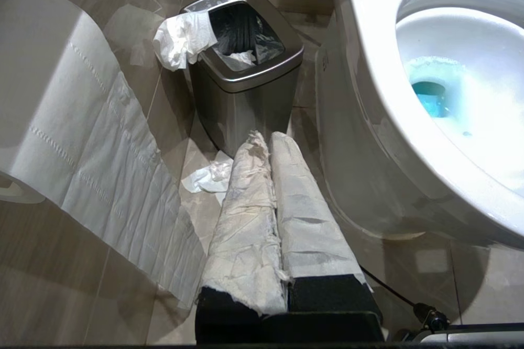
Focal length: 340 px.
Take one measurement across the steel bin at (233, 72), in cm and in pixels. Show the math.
Real span ≈ 22.0 cm
Endpoints: (191, 81), (302, 58)
Apparent span = √((302 − 191)² + (81 − 58)²) = 113 px
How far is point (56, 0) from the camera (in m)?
0.176
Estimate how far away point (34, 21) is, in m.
0.168
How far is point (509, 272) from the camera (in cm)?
68.8
